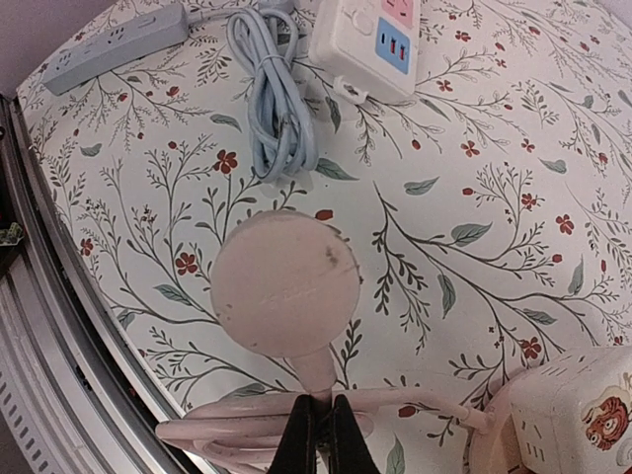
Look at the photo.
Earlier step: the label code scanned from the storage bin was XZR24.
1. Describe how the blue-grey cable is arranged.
It is folded into a bundle and wrapped around the middle.
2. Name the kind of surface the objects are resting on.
A white surface with a floral pattern
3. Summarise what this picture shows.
A dark gripper tip points at a round pale pink object with a bundled cord, near a blue-grey cable and white blocky devices on a floral-patterned surface.
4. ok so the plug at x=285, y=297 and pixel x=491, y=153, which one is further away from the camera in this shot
pixel x=491, y=153
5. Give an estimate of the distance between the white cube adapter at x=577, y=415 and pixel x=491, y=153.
Roughly 0.188 m in a straight line.
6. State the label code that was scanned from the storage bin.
XZR24
